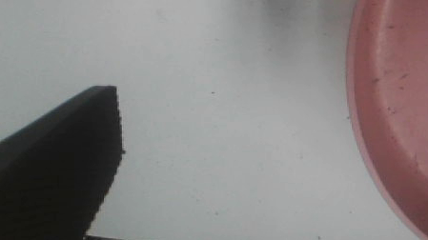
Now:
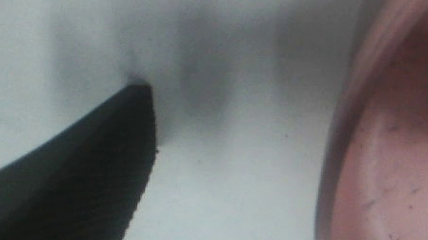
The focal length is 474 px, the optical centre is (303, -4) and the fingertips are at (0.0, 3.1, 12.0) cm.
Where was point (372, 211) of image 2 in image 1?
[377, 87]
